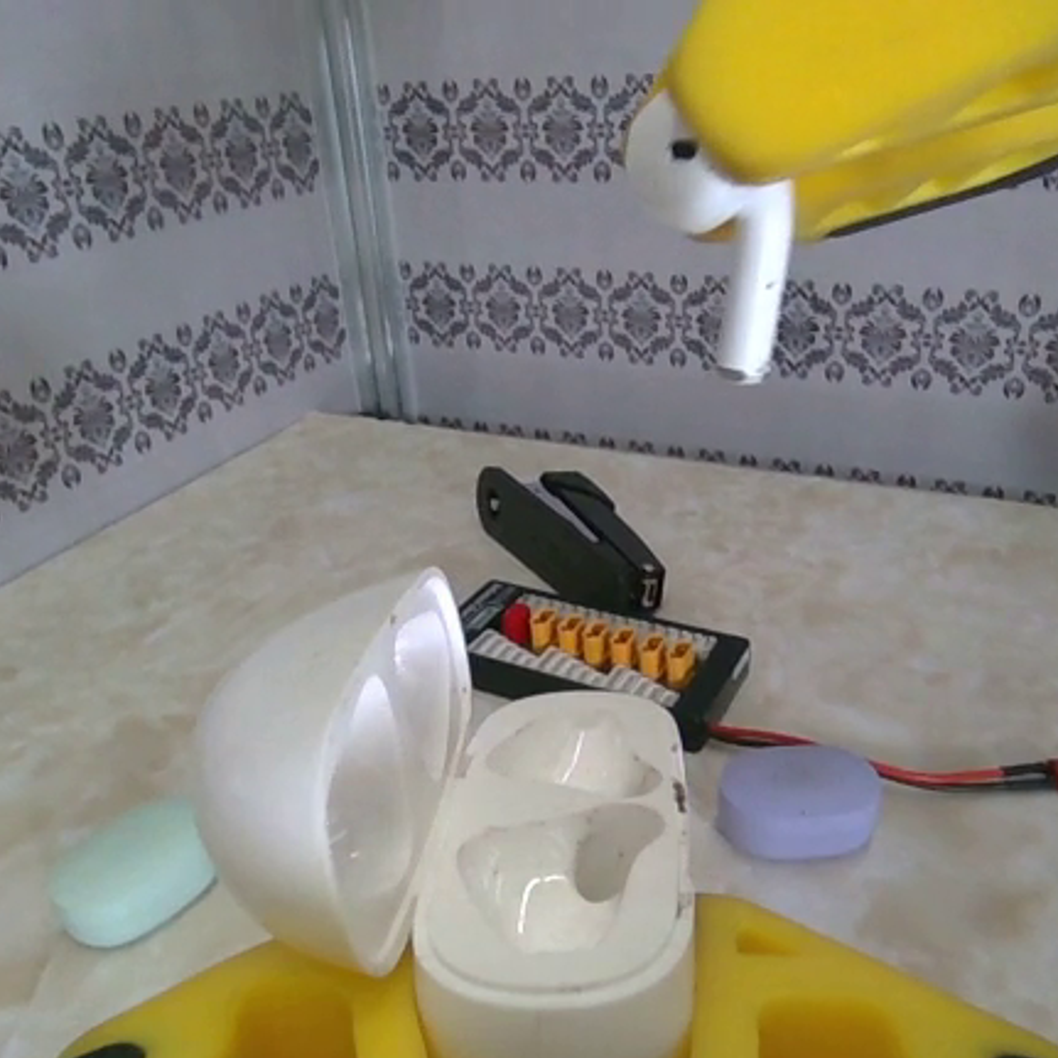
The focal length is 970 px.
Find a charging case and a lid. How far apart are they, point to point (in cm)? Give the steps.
Charging case: pixel (521, 853), depth ≈ 7.7 cm
Lid: pixel (332, 737), depth ≈ 6.5 cm
Difference in the image plane ≈ 1.6 cm
Depth difference = 7.7 - 6.5 = 1.2 cm
Total distance = sqrt(difference in the image plane^2 + depth difference^2) = sqrt(1.6^2 + 1.2^2) = 2.0 cm
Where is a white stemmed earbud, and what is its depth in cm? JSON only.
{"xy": [686, 195], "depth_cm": 10.4}
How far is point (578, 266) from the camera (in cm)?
74.0
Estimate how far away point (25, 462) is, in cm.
57.4
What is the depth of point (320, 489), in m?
0.67
